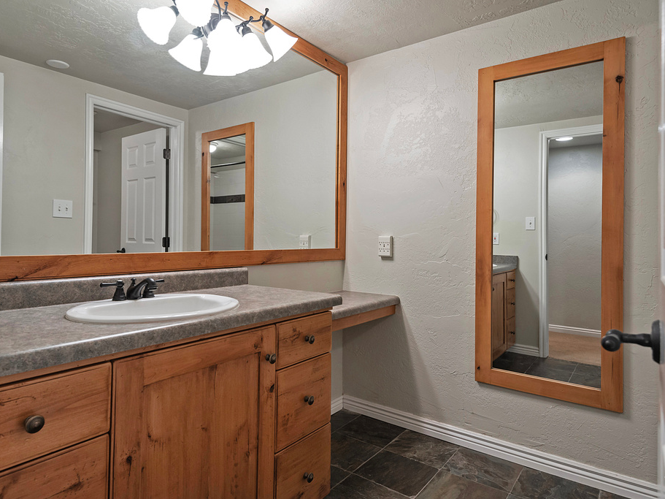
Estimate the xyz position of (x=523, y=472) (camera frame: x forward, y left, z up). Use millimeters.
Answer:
(1895, -896, -1045)

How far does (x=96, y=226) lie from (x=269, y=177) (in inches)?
37.8

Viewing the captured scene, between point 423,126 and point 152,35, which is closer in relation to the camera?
point 152,35

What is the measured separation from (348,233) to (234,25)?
1.32m

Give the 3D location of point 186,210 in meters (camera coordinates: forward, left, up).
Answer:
(1.74, 0.64, 0.17)

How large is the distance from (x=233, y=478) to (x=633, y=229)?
1.85 metres

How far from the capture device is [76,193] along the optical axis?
137cm

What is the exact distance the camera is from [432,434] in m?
2.23

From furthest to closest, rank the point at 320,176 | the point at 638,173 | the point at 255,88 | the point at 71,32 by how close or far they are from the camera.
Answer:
the point at 320,176
the point at 255,88
the point at 638,173
the point at 71,32

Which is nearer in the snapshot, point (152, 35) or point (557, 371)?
point (152, 35)

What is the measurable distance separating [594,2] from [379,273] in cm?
166

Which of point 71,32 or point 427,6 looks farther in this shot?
point 427,6

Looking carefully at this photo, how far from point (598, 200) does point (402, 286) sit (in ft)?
3.45

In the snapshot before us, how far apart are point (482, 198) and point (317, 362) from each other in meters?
1.21

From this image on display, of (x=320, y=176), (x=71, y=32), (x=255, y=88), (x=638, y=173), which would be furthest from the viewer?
(x=320, y=176)

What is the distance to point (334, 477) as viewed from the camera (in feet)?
5.97

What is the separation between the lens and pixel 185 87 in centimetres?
171

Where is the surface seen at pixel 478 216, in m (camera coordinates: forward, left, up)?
(2.09, -0.76, 0.17)

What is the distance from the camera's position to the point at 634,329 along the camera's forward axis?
1744 mm

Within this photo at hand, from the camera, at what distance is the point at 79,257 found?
1.38 metres

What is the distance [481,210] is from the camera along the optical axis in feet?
6.83

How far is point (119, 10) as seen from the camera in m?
1.46

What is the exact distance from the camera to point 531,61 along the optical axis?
76.9 inches
